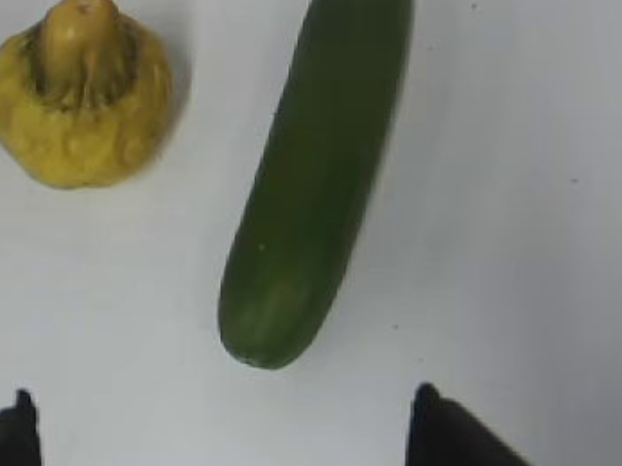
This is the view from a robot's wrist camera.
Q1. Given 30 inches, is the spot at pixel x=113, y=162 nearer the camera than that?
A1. Yes.

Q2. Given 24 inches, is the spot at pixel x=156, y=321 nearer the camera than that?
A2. Yes.

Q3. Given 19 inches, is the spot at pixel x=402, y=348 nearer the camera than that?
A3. Yes.

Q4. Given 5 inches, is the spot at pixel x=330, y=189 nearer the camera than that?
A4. No.

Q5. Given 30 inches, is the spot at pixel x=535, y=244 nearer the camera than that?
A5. Yes.

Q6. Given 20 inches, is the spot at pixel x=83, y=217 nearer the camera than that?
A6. Yes.

